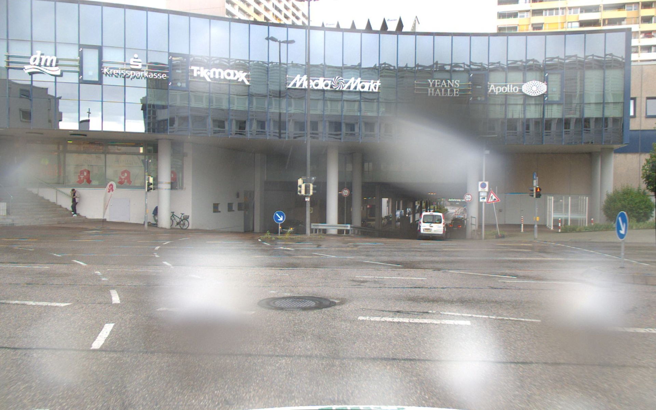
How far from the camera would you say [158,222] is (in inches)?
1469

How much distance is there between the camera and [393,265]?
540 inches

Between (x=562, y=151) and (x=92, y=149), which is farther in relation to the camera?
(x=562, y=151)

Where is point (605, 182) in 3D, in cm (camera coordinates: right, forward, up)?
(1877, 3809, 128)

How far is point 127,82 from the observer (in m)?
31.8

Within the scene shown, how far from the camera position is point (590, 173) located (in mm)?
42220

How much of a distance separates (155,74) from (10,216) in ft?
37.0

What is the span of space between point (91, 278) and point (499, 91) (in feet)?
99.1

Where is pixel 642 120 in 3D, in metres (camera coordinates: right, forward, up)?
(23.10, 41.20, 5.80)

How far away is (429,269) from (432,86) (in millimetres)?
25308

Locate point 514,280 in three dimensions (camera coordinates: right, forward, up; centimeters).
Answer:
(365, 1113, -152)

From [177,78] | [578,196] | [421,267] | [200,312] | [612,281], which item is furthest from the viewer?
[578,196]

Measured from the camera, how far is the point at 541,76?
1414 inches

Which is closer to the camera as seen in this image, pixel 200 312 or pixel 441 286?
pixel 200 312

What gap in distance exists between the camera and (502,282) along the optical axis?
10.8 m

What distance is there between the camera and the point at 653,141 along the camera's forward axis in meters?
37.2

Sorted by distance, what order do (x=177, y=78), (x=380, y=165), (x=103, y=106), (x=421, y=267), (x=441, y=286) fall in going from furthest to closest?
(x=380, y=165) → (x=177, y=78) → (x=103, y=106) → (x=421, y=267) → (x=441, y=286)

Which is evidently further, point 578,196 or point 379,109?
point 578,196

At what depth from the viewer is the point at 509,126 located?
3358 cm

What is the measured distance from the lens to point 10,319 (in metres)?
7.30

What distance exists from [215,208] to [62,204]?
34.6ft

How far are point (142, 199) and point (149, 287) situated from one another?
93.6 feet

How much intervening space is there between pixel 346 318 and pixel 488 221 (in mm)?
38858
